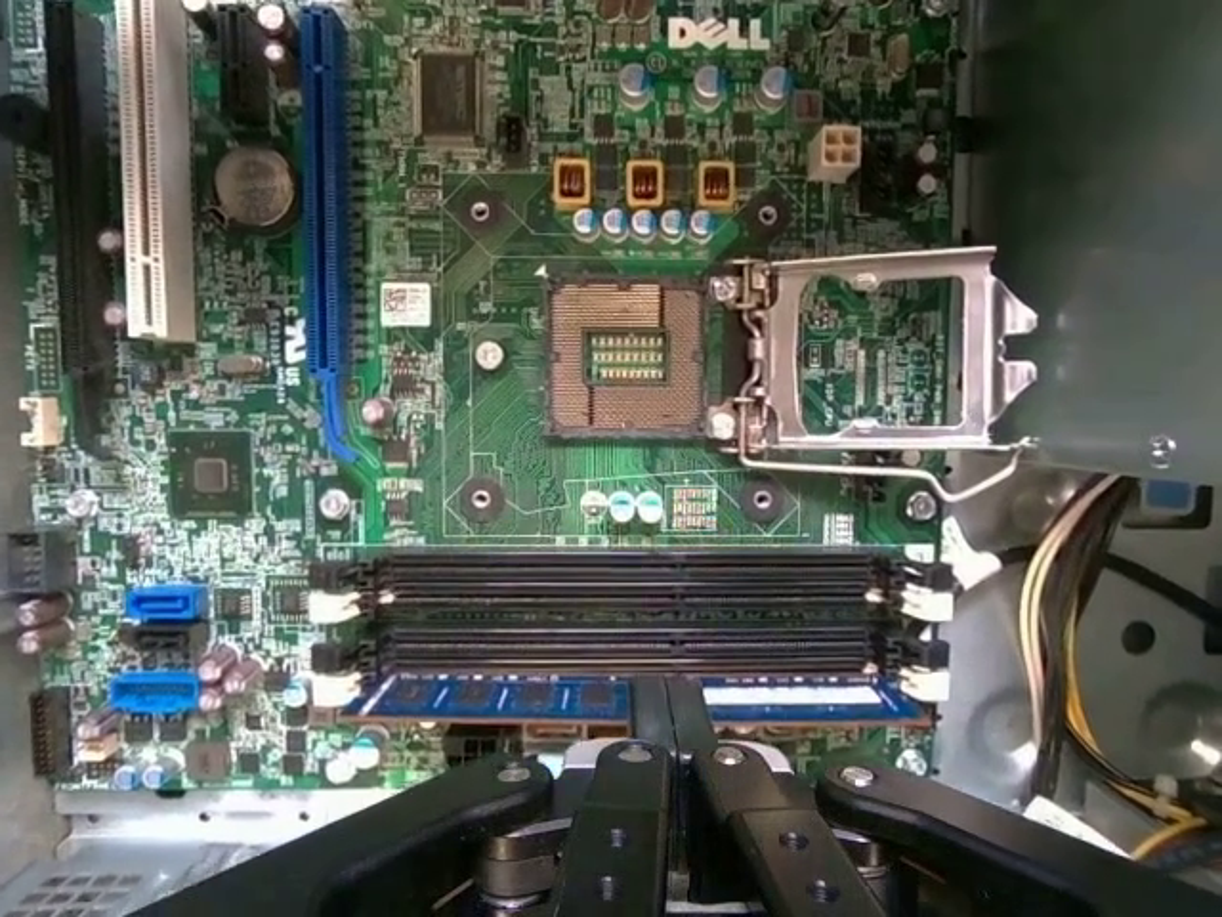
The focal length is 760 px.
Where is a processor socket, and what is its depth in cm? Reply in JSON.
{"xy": [621, 356], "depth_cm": 19.8}
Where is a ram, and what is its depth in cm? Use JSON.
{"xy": [499, 698], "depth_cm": 18.2}
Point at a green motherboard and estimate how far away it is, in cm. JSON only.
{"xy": [461, 440], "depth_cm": 19.9}
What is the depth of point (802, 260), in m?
0.185
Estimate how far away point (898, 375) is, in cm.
20.0
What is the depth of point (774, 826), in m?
0.092
